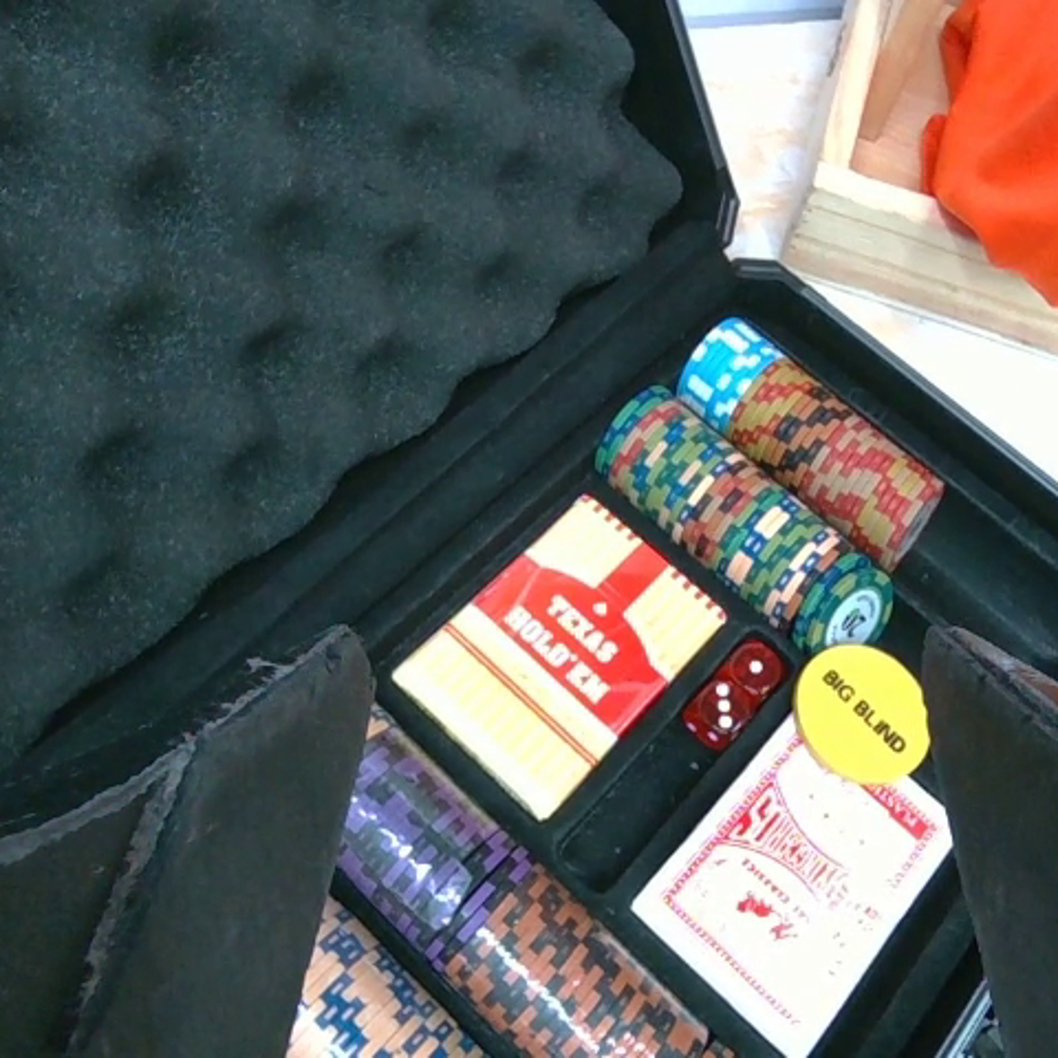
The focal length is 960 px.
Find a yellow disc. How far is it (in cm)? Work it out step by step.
Pixel: (858, 688)
Endpoints: (839, 647), (885, 783)
Span in the image = √((885 - 839)² + (783 - 647)²) = 144 px
Real span ≈ 4.6 cm
Depth = focal length × real span / span in the image = 960 × 4.6 / 144 = 30.7 cm
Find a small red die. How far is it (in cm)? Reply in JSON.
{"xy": [721, 706], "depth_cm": 31.2}
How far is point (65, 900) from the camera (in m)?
0.071
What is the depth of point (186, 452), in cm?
25.9
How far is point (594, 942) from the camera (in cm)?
26.0
